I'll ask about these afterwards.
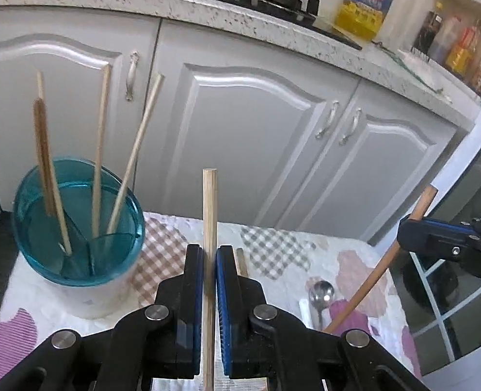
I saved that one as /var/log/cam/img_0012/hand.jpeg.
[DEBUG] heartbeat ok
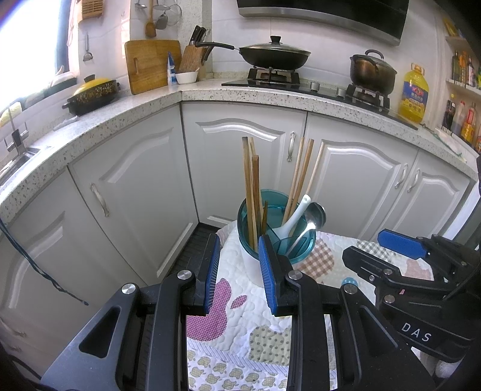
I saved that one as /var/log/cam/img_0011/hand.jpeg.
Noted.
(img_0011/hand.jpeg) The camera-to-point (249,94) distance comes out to 49.8 cm.
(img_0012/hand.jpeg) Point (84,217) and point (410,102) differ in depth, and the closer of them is point (84,217).
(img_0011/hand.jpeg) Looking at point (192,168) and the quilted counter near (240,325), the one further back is point (192,168).
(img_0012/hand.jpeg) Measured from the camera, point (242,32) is 47.9 cm away.
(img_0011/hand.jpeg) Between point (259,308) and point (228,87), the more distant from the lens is point (228,87).
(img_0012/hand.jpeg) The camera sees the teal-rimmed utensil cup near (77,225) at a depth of 27.4 cm.
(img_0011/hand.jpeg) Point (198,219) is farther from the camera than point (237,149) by 36.0 cm.
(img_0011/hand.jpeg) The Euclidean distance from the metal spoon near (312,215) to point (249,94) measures 41.8 cm.
